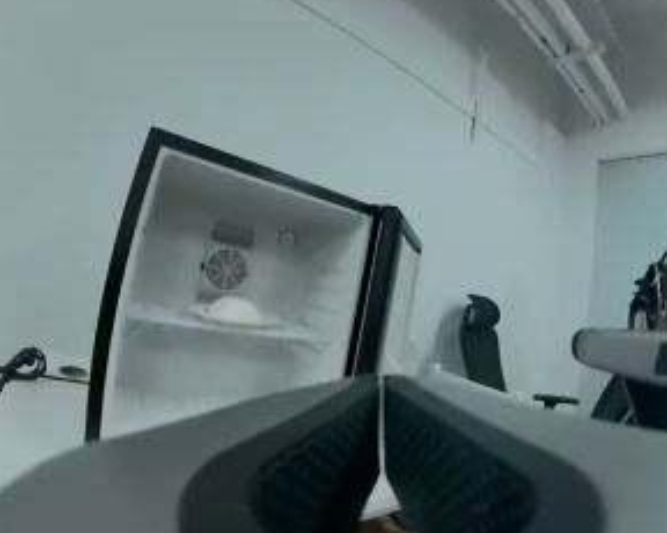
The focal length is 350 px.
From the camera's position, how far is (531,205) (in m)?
2.128

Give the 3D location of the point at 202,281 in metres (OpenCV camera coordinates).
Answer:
(-0.257, 0.033, 0.686)

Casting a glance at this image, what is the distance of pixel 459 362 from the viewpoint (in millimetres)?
1769

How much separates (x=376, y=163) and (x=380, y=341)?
3.296 feet

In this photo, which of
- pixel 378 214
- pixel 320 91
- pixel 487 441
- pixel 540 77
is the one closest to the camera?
pixel 487 441

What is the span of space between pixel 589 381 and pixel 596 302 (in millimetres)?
582

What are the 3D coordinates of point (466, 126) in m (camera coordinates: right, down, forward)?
(0.738, -0.775, 1.746)

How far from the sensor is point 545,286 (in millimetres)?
2255

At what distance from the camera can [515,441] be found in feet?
0.215

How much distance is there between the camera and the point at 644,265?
192.5 cm

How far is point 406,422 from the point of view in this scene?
0.332 feet

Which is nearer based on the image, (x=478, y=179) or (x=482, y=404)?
(x=482, y=404)

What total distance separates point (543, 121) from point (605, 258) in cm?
117.2

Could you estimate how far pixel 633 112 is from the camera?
2006 mm

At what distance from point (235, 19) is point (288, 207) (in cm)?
92.2

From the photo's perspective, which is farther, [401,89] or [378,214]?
[401,89]

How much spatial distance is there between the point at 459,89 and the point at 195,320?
183.5 cm

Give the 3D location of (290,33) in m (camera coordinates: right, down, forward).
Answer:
(-0.193, -0.897, 1.183)

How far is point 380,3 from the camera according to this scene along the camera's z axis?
140.1 centimetres

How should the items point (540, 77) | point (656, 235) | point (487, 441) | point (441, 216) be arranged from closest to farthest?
point (487, 441) < point (441, 216) < point (656, 235) < point (540, 77)

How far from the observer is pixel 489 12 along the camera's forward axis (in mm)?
1877

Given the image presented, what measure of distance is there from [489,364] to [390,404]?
1.738m

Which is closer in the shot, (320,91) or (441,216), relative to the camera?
(320,91)
